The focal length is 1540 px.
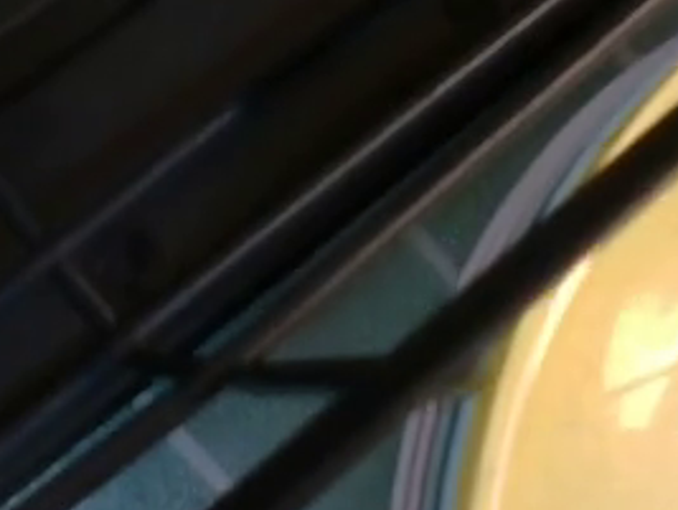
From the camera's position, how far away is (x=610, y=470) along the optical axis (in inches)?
9.22

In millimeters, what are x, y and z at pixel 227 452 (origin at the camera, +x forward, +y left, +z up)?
(233, 17, -30)

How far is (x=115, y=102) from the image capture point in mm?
225

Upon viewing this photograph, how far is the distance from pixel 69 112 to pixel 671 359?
0.100 meters

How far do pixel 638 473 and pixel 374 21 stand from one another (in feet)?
0.267

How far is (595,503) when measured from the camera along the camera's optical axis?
232 mm

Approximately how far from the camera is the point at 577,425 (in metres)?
0.231

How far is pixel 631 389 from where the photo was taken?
0.785 feet

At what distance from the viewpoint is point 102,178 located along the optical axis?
0.223 m

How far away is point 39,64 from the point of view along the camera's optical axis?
0.222m

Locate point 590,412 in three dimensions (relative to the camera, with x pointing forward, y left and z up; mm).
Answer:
(233, -38, -24)

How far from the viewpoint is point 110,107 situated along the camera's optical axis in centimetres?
22.4

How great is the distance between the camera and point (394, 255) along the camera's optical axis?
24.5 centimetres

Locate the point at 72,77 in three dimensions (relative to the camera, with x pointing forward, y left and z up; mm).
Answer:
(223, 37, 25)
